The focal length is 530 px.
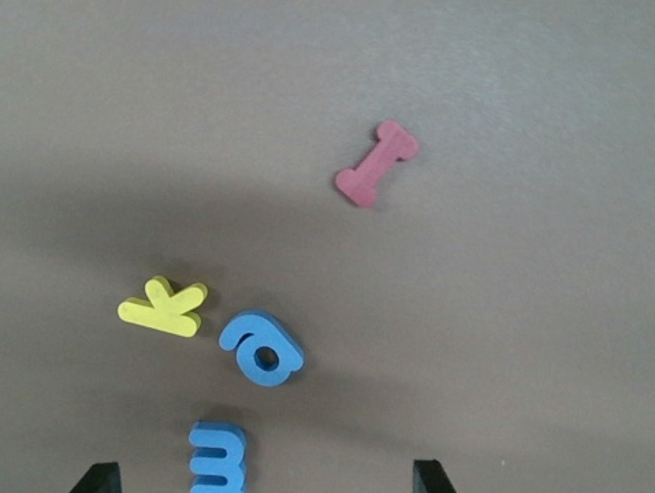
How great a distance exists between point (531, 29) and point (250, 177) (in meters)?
0.12

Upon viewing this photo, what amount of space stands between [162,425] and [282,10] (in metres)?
0.18

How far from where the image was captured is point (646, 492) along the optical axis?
0.745ft

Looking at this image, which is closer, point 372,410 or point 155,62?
point 155,62

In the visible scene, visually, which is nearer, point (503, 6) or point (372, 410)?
point (503, 6)

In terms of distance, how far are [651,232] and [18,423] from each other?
0.28m

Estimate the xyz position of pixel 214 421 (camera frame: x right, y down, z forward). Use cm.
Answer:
(-5.0, 7.7, 22.6)

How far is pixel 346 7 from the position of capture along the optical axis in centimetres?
19.6

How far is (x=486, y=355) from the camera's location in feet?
0.71

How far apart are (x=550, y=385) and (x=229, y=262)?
0.14 metres

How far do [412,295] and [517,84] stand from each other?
8.7cm

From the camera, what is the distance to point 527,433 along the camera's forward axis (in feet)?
0.73

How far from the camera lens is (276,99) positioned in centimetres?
20.2

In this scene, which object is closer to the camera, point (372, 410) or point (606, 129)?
point (606, 129)

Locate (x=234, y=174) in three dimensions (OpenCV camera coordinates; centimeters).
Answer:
(-3.6, -2.8, 20.7)

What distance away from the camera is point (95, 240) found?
21.3 cm

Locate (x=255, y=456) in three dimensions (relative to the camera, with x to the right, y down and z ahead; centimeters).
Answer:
(-3.2, 9.3, 22.8)

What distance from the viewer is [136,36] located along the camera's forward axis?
0.653 ft

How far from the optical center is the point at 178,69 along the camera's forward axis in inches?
7.91

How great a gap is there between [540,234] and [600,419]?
0.277 ft

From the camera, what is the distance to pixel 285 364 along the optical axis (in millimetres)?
212
